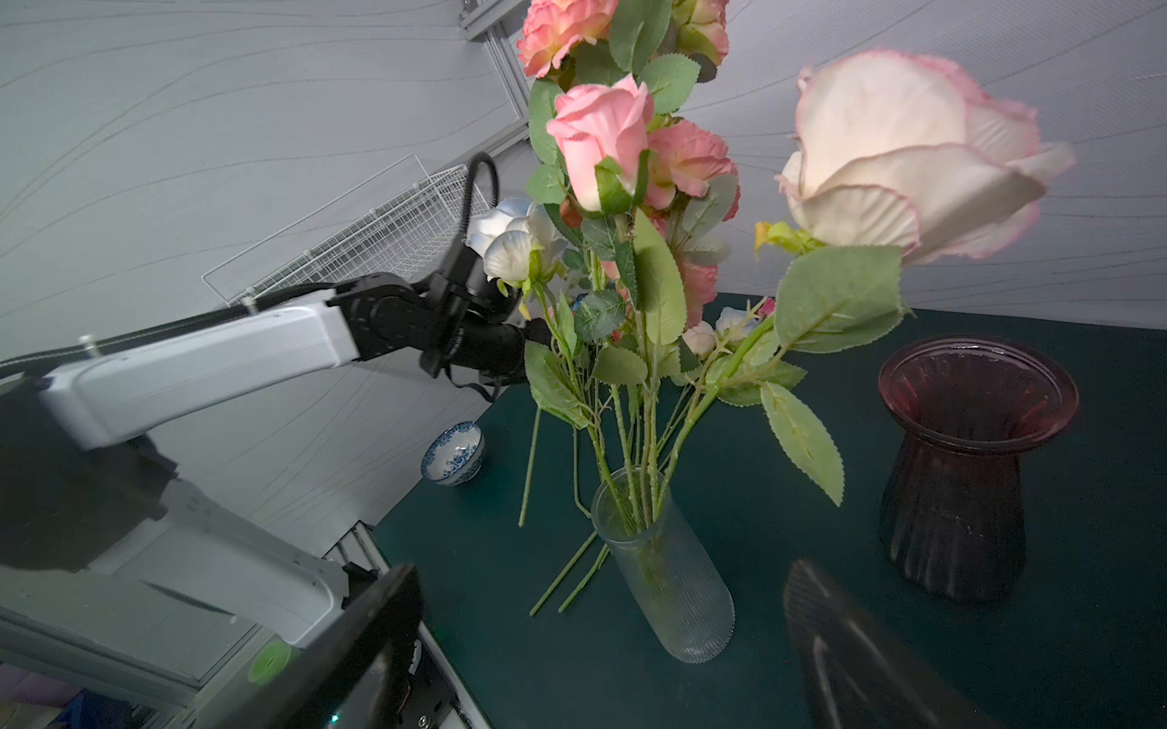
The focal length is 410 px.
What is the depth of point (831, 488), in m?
0.171
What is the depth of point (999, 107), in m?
0.107
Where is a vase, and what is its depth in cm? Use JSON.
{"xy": [978, 398], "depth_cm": 30.0}
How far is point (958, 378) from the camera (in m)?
0.307
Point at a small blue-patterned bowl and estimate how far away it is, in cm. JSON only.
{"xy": [451, 464], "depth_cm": 75.7}
